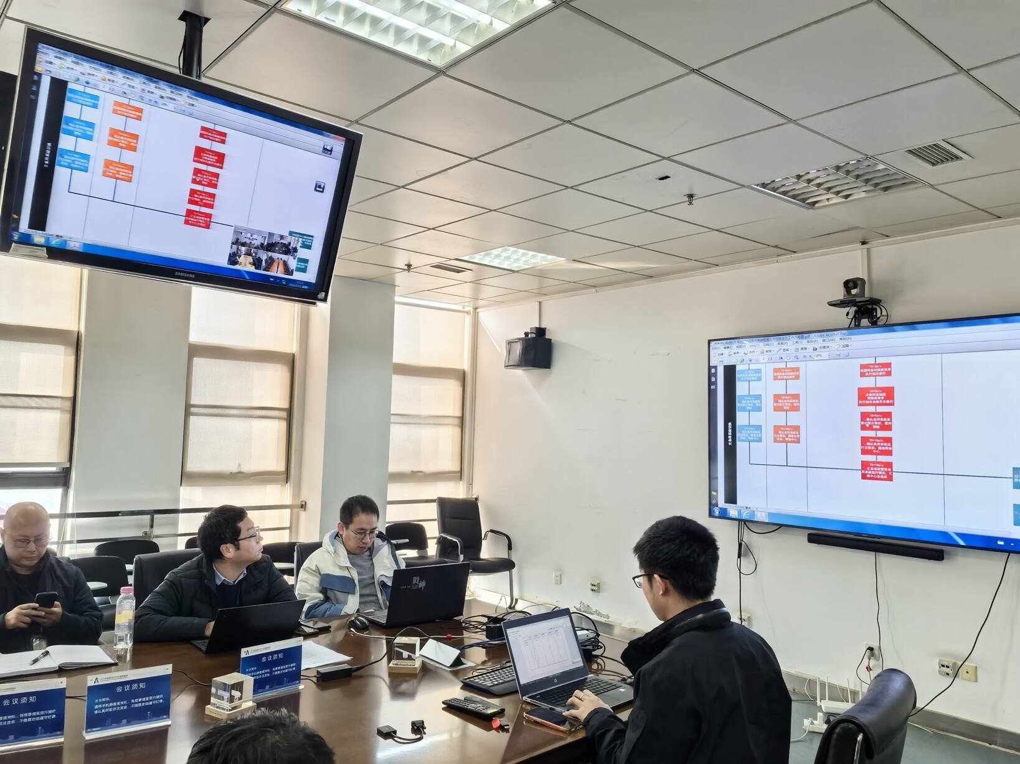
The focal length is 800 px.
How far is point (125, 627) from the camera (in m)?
2.779
